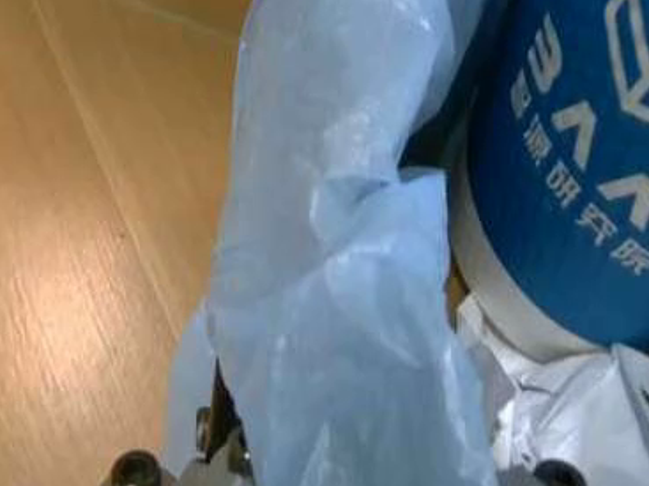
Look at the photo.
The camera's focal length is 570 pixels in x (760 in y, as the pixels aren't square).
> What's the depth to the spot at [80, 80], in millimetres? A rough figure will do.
397
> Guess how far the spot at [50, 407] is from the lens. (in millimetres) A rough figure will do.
347
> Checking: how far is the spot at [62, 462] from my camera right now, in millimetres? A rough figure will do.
341
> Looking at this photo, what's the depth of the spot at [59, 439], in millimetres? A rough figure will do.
344
